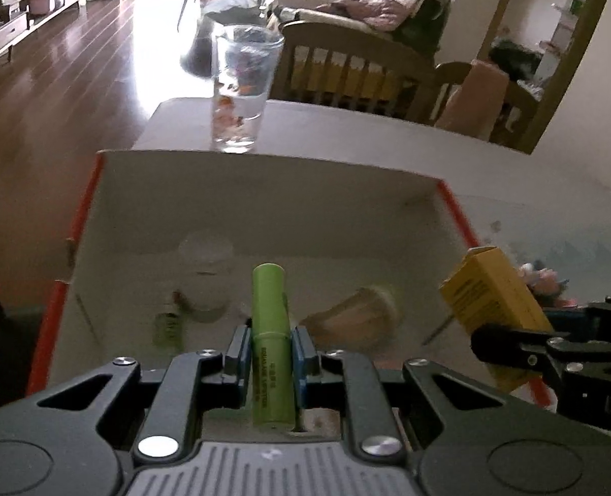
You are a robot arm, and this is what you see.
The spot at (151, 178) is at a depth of 10 in.
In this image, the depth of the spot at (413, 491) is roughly 2 in.
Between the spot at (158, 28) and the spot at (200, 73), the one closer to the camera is the spot at (200, 73).
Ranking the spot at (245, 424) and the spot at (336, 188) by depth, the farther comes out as the spot at (336, 188).
